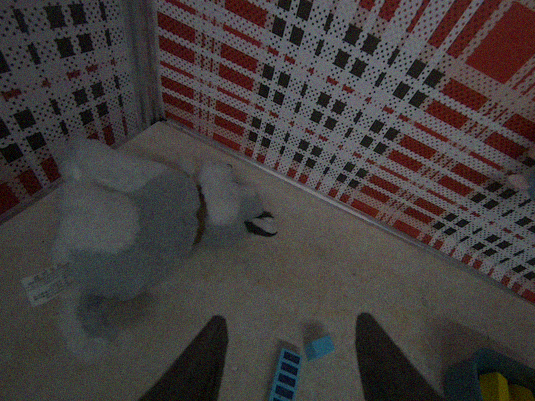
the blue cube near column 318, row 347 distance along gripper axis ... 110 mm
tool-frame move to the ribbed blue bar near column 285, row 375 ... left by 6 mm, down by 204 mm, forward by 85 mm
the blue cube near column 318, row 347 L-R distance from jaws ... right by 35 mm
